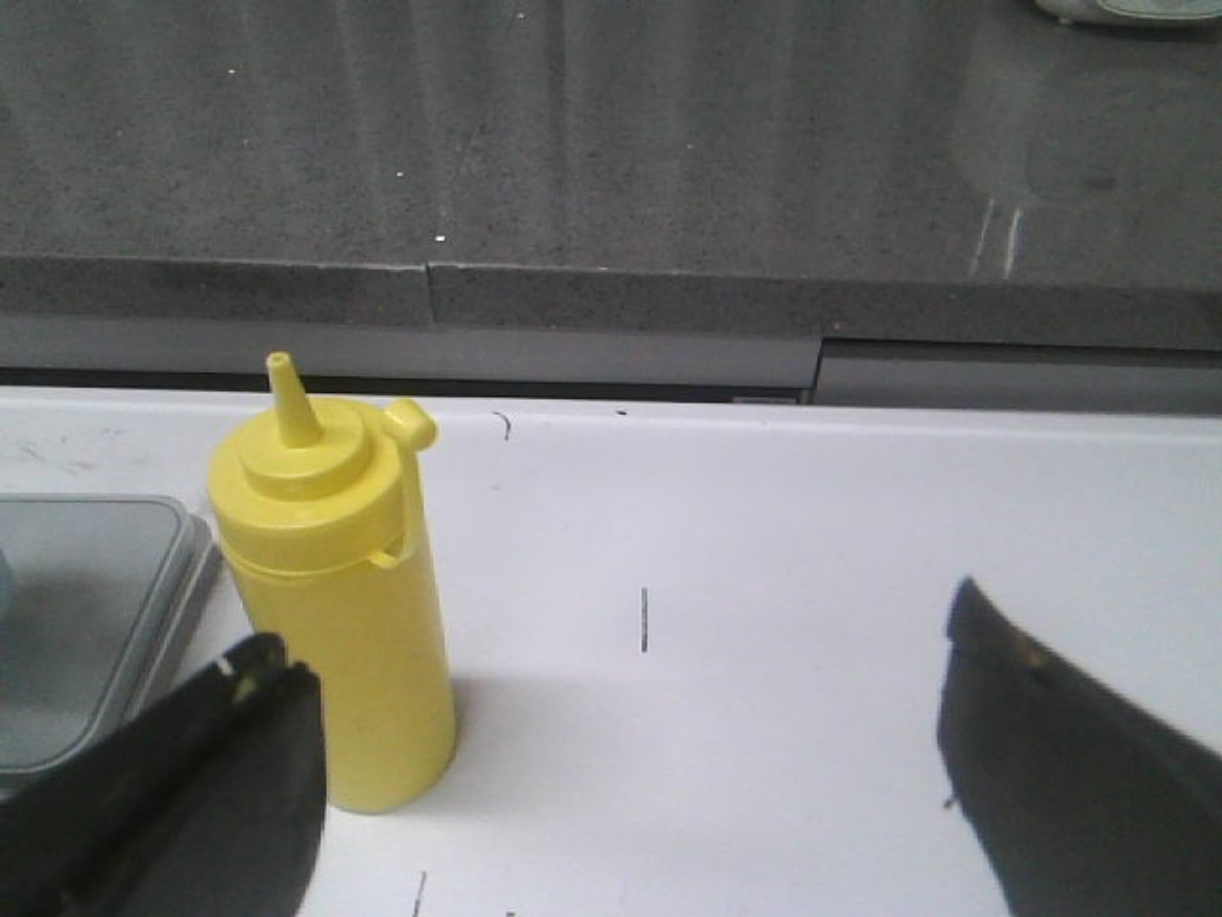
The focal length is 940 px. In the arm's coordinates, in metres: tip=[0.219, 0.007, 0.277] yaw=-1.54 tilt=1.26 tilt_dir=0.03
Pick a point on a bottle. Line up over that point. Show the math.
Bottle: at (316, 478)
Where the gripper would land: below the image
Offset right in the image ≈ -0.088 m
Offset up in the image ≈ 0.133 m
Image right, in the arm's axes = (cos(yaw), sin(yaw)) = (cos(-1.54), sin(-1.54)) = (0.031, -1.000)
Image up, in the arm's axes = (-sin(yaw), cos(yaw)) = (1.000, 0.031)
Move = offset right × image right + offset up × image up = -0.088 × (0.031, -1.000) + 0.133 × (1.000, 0.031) = (0.130, 0.092) m
Target = tip + move = (0.219, 0.007) + (0.130, 0.092) = (0.349, 0.099) m
Length of the move = √(0.130² + 0.092²) = 0.159 m
Lined up before the move (within 0.02 m)? 0.159 ≥ 0.02, so no
